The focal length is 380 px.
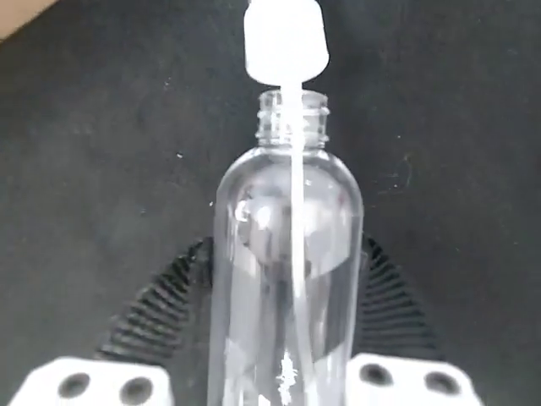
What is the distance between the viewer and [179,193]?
15.1cm

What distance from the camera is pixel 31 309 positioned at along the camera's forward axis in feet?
0.52

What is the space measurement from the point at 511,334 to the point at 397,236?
2.63 inches

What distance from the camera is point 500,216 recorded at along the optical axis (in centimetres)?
15.2

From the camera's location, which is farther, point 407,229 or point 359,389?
point 407,229

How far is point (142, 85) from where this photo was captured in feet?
0.47

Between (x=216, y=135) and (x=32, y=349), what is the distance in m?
0.12

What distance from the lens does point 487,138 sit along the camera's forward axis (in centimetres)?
14.7

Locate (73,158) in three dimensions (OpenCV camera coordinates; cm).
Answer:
(-7.3, -1.6, 14.7)

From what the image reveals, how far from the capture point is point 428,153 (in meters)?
0.15

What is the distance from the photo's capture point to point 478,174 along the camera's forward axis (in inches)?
5.87

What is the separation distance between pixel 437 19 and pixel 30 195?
0.541 ft

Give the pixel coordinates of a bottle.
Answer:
(286,194)

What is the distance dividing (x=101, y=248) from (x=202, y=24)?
0.09 meters

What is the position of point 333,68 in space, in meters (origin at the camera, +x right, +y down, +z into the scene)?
(0.025, -0.048, 0.142)

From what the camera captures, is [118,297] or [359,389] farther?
[118,297]

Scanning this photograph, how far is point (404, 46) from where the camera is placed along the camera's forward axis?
0.14 metres
